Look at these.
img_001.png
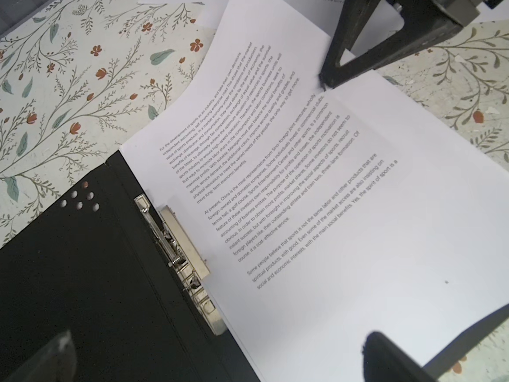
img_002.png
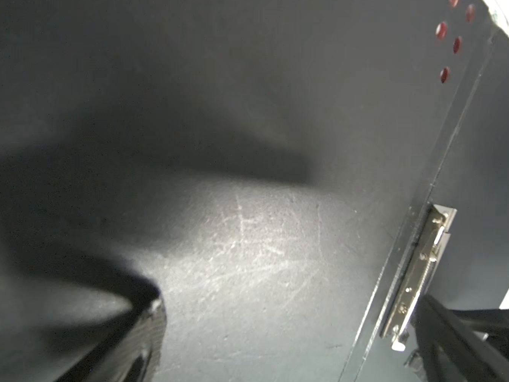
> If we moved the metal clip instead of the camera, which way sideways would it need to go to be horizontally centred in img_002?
left
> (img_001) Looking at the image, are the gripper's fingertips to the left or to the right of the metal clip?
right
